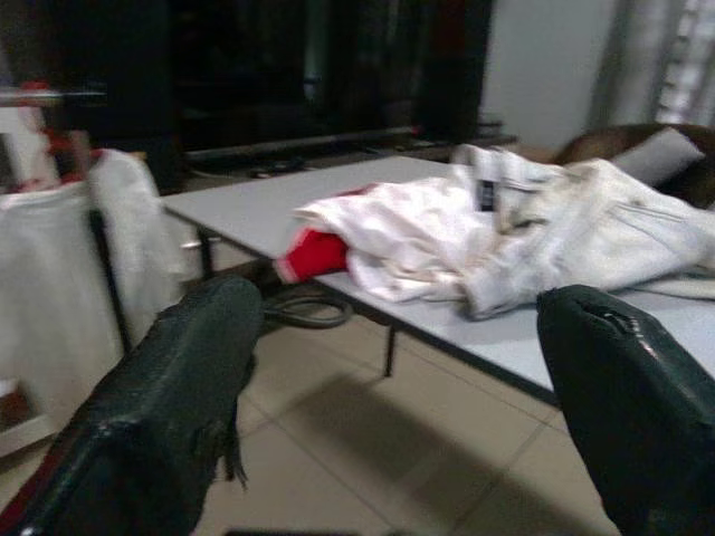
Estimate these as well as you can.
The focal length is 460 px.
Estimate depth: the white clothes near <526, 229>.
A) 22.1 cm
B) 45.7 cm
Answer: B
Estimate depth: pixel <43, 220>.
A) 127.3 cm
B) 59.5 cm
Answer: B
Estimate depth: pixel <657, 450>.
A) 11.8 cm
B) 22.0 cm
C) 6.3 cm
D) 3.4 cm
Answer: C
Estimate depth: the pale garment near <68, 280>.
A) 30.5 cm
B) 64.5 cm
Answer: B
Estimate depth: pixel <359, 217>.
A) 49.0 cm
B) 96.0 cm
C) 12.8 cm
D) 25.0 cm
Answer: A
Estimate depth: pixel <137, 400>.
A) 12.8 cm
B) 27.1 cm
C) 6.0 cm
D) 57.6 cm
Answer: C
